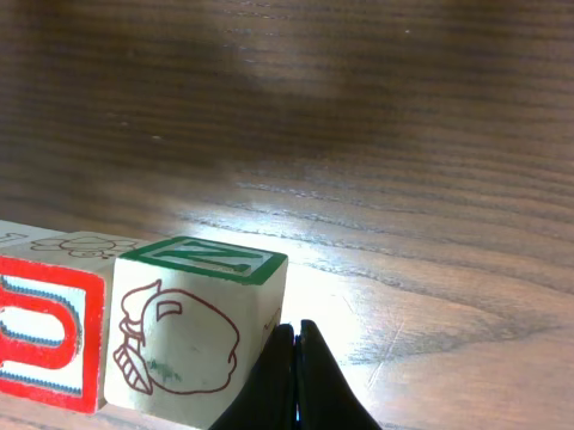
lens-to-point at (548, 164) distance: 14 cm.
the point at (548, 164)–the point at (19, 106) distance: 20 cm.
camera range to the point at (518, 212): 14 cm.
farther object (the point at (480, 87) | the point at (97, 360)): The point at (480, 87).
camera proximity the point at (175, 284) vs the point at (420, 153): The point at (175, 284).
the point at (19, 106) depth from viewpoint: 15 cm.
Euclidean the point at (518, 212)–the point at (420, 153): 4 cm.
